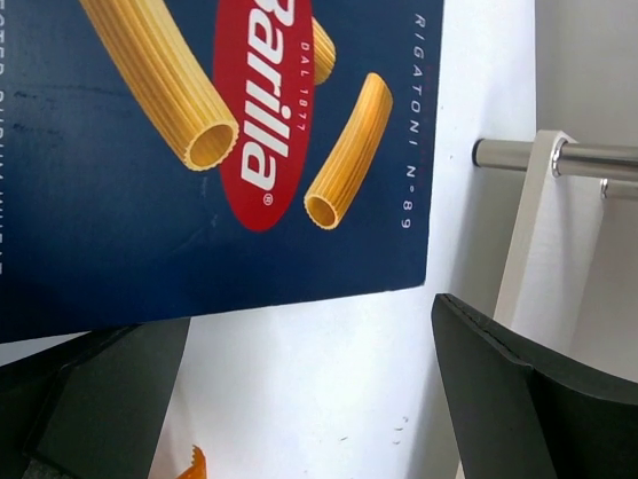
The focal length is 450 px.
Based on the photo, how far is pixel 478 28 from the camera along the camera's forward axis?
1.164 feet

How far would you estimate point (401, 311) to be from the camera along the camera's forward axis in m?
0.363

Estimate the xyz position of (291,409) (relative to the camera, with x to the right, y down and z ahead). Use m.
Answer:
(-0.018, 0.112, 0.295)

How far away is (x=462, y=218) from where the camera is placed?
39.9 centimetres

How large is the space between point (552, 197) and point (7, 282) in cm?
36.8

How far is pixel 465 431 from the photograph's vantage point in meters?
0.113

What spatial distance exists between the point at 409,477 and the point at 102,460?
1.357 ft

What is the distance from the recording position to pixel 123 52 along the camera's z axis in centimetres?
9.5

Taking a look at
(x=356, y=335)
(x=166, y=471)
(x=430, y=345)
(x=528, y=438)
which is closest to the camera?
(x=528, y=438)

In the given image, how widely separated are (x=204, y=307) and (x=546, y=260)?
0.346m

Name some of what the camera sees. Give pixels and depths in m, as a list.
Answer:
- box (179,146): 0.105 m
- shelf leg (603,158): 0.321 m

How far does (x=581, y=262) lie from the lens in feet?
1.489

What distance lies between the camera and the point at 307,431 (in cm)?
31.2

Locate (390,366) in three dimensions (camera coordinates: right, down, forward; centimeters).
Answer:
(5.8, 10.4, 36.8)

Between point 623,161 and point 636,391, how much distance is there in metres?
0.305

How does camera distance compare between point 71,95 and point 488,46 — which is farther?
point 488,46

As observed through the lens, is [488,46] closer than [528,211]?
No

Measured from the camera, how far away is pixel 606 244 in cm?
49.9
